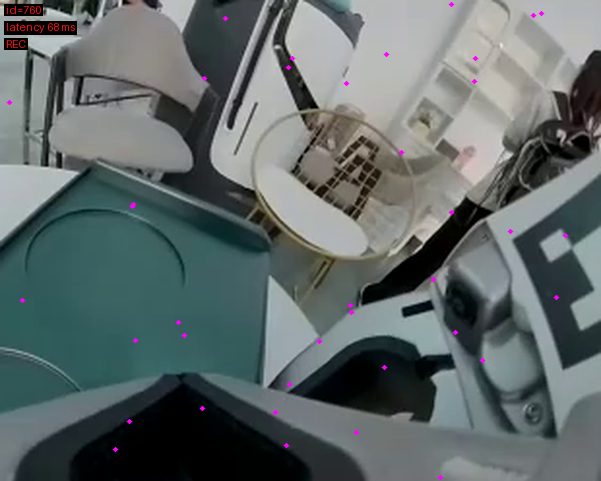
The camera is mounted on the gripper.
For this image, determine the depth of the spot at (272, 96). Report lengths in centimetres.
112.5 cm
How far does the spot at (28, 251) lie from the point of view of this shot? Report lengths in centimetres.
9.9 cm
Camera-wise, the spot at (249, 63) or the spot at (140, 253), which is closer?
the spot at (140, 253)
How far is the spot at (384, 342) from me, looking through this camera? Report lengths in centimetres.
14.3 cm
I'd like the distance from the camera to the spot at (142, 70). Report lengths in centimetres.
85.8 cm
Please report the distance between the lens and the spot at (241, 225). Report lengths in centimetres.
20.1 cm
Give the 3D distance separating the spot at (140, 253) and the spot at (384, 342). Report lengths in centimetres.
13.4 cm
